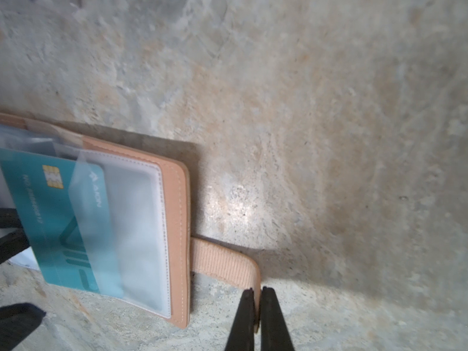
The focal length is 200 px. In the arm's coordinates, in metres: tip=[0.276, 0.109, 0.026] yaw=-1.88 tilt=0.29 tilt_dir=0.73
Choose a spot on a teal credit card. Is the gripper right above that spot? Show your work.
Teal credit card: at (38, 176)
Where the gripper would land: (263, 277)
Offset right in the picture ≈ -0.126 m
Offset up in the picture ≈ 0.049 m
Picture right, in the arm's axes = (cos(yaw), sin(yaw)) = (cos(-1.88), sin(-1.88)) = (-0.304, -0.953)
Picture up, in the arm's axes = (-sin(yaw), cos(yaw)) = (0.953, -0.304)
Move = offset right * picture right + offset up * picture up = -0.126 * (-0.304, -0.953) + 0.049 * (0.953, -0.304) = (0.085, 0.105) m
New position = tip + move = (0.276, 0.109) + (0.085, 0.105) = (0.361, 0.214) m
Length of the move = sqrt(0.085^2 + 0.105^2) = 0.135 m
Lined up (within 0.02 m)? 0.135 >= 0.02, so no
